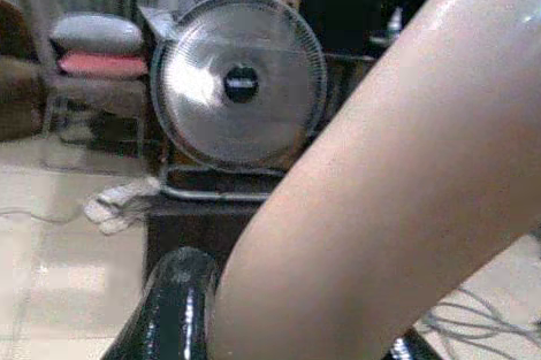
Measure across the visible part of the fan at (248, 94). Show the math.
Actual size ≈ 42.7 cm
Edges: (152, 94), (325, 94)
Apparent size = 325 − 152 = 173 px
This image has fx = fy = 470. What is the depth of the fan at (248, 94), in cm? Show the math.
Depth = focal length × actual size ÷ apparent size = 470 × 42.7 ÷ 173 = 116.0 cm
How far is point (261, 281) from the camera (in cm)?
5.9
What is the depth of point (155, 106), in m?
1.155
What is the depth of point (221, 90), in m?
1.125
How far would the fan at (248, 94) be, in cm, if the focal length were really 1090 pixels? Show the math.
Depth = focal length × actual size ÷ apparent size = 1090 × 42.7 ÷ 173 = 269.0 cm
